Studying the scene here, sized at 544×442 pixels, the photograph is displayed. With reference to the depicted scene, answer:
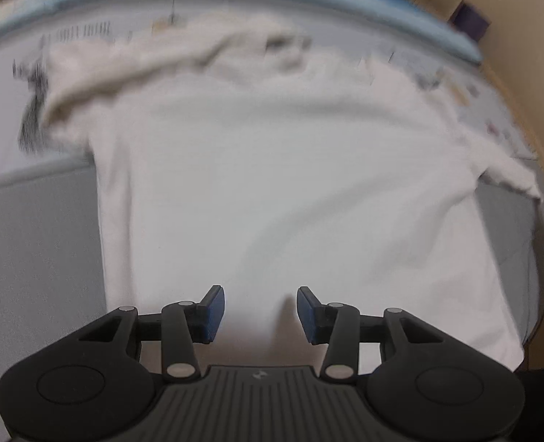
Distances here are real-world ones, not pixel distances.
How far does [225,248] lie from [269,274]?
0.119 ft

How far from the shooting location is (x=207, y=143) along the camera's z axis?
0.22 metres

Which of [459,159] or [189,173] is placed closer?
[189,173]

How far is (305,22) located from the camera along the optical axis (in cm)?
39.0

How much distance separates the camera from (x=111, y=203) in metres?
0.18

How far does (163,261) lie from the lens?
0.17m

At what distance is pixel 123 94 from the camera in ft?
0.74

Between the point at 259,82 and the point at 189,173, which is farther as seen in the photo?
the point at 259,82

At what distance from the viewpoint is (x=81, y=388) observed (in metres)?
0.04

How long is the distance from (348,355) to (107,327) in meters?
0.08

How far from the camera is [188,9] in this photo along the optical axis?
1.065 feet

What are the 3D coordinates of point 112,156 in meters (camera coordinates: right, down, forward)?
(-0.134, -0.055, 0.196)

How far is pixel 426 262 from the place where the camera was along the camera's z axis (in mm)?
241

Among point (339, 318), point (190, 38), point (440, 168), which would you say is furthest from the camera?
point (440, 168)

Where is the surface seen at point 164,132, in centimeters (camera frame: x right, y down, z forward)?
(-9.4, -7.9, 21.7)

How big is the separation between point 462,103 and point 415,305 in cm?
53.2

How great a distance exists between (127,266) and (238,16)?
404 millimetres

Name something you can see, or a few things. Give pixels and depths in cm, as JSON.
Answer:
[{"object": "bed", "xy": [33, 257], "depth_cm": 14.5}, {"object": "shirt", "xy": [287, 188], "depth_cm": 22.4}]
